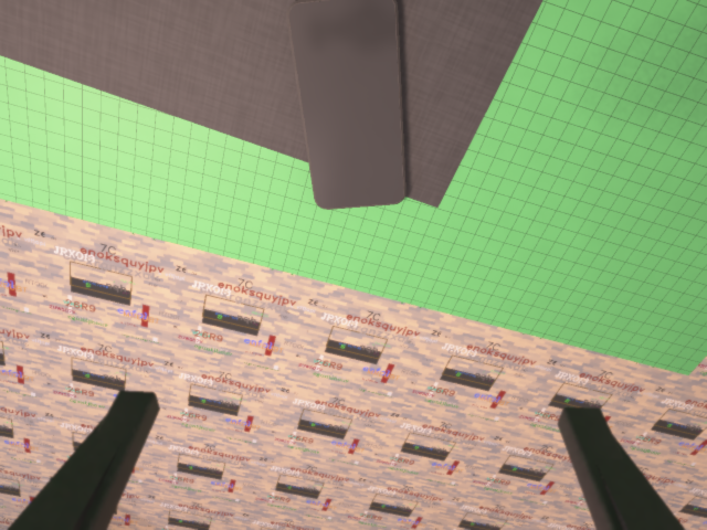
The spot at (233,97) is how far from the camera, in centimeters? 36.1 centimeters
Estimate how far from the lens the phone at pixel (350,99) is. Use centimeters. 35.1 centimeters
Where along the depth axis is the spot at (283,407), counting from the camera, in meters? 1.528 meters
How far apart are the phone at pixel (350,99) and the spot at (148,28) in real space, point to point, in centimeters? 14.2 centimeters
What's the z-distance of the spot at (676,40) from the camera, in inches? 13.1 inches
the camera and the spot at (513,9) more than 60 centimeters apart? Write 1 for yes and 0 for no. 0
